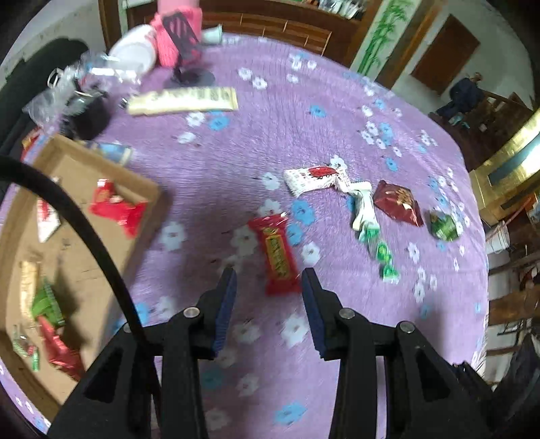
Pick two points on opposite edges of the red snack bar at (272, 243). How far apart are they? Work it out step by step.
True span ≈ 6.7 cm
Edge pixels: (266, 215), (283, 294)
Apparent span = √((283 - 266)² + (294 - 215)²) = 81 px
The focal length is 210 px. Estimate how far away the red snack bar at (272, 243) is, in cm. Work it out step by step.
Distance = focal length × true span / apparent span = 210 × 6.7 / 81 = 17.4 cm
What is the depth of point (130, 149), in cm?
18.4
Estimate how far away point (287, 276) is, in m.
0.154
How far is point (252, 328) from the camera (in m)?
0.148
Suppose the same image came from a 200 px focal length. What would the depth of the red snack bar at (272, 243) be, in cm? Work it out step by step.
Distance = focal length × true span / apparent span = 200 × 6.7 / 81 = 16.5 cm
